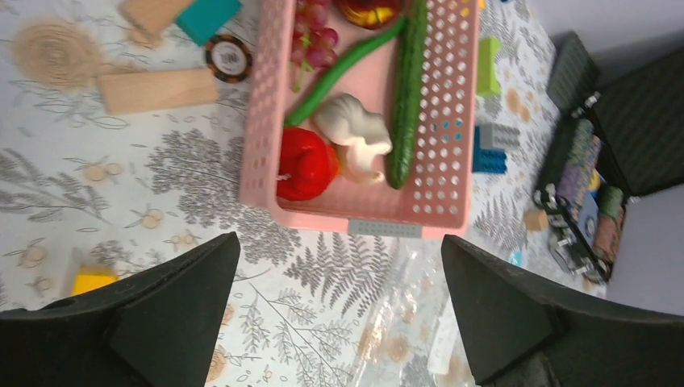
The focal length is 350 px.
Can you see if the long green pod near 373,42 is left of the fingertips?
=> no
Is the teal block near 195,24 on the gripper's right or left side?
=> Left, no doubt.
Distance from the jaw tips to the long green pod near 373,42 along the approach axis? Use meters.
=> Around 0.270 m to go.
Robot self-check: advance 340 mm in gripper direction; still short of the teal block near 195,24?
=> no
